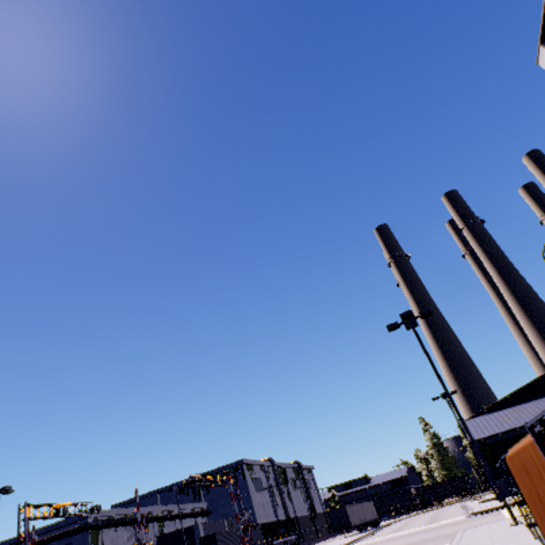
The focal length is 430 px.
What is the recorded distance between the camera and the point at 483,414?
170 feet

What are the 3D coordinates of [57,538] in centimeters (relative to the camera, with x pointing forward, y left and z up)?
(5304, 2892, -3532)

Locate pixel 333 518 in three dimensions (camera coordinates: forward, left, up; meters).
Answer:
(58.91, -7.34, -33.05)

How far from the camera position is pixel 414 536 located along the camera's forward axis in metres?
32.8

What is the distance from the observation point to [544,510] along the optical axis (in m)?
7.08

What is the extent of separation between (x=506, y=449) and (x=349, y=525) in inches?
871

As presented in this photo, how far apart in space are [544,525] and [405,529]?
44087 millimetres

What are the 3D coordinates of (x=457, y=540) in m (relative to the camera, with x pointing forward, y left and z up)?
(19.32, -7.53, -11.35)

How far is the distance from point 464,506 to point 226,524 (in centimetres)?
3529

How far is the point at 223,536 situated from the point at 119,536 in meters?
18.3

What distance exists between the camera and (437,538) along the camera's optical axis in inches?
1026

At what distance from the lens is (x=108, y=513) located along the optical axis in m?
56.8

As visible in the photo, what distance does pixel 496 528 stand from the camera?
66.9ft

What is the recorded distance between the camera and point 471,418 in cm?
5189

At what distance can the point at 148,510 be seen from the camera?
6429 cm

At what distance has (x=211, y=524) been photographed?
65767 mm
